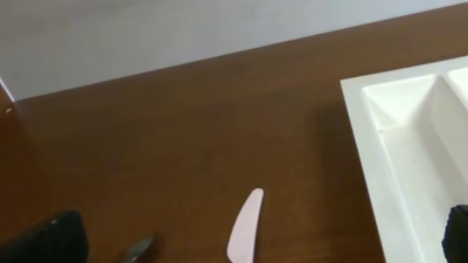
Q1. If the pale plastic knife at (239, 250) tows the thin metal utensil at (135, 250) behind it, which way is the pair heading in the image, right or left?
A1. right

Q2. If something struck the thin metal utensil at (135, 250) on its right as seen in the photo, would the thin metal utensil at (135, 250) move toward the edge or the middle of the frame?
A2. the edge

